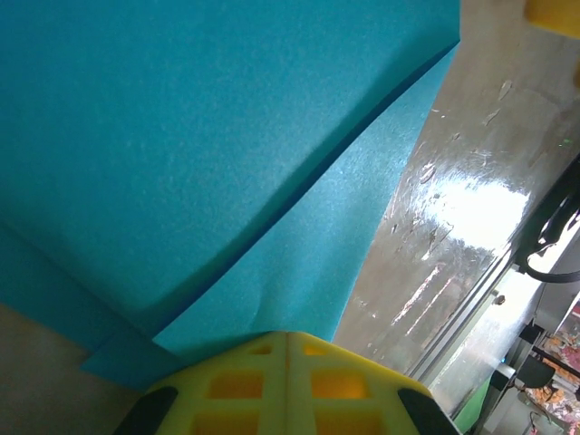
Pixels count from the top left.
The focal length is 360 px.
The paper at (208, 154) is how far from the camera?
I'd estimate 0.056 metres.
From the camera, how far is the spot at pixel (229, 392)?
The spot at pixel (229, 392) sits about 0.072 metres away.
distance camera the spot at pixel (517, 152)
Approximately 0.170 metres.
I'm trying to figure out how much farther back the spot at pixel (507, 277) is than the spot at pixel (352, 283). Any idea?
Approximately 0.202 metres.
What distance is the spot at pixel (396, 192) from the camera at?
About 0.105 metres.
